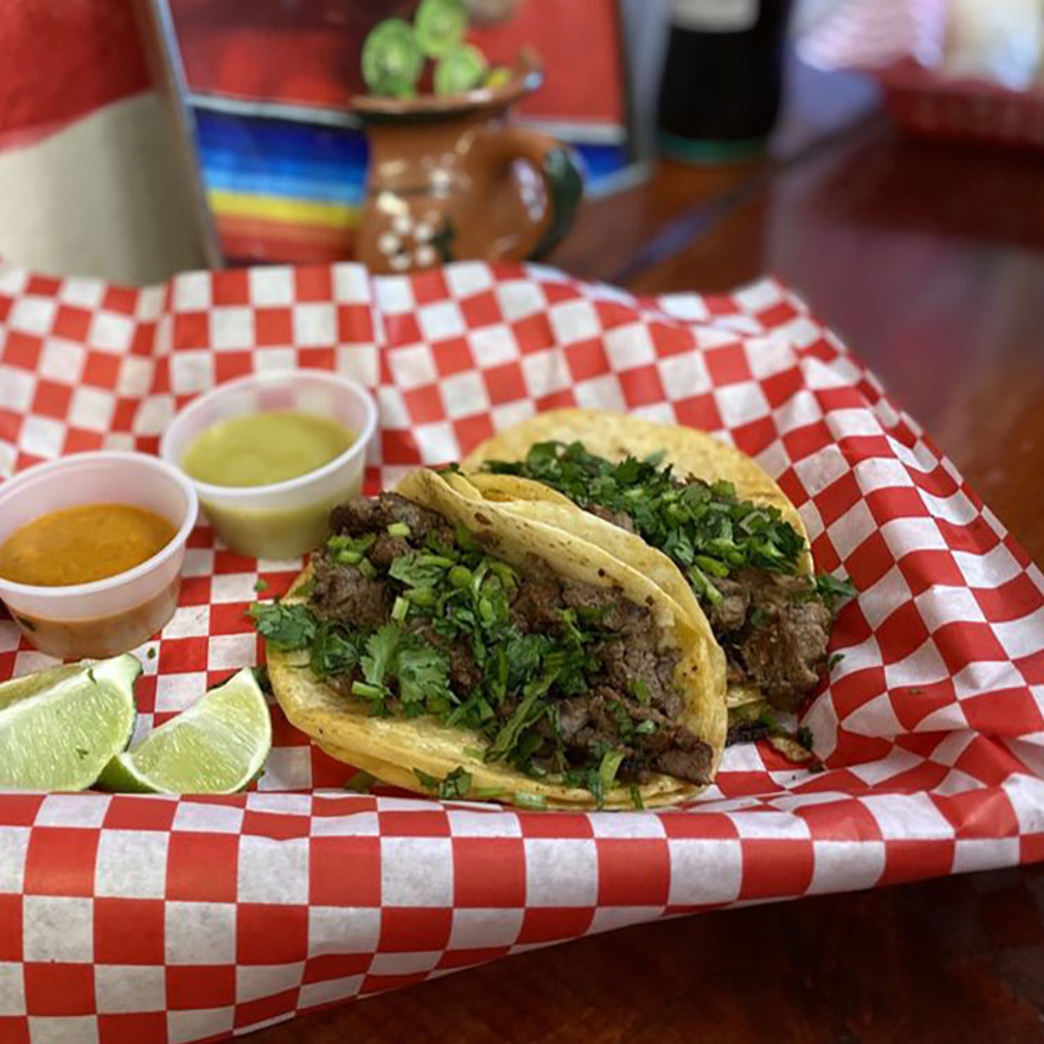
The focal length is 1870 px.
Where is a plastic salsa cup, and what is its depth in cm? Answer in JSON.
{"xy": [102, 599], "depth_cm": 47.9}
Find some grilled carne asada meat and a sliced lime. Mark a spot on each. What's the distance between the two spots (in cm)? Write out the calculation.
Grilled carne asada meat: pixel (490, 649), depth: about 45.0 cm
Sliced lime: pixel (34, 728), depth: about 44.2 cm
Difference in the image plane: about 11.0 cm
Depth difference = 45.0 - 44.2 = 0.8 cm
Straight-line distance = sqrt(difference in the image plane^2 + depth difference^2) = sqrt(11.0^2 + 0.8^2) = 11.0 cm
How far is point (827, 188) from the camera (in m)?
0.725
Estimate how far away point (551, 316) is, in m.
0.571
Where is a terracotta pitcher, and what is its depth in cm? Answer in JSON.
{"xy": [461, 180], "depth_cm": 59.5}
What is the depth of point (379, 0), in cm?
60.5
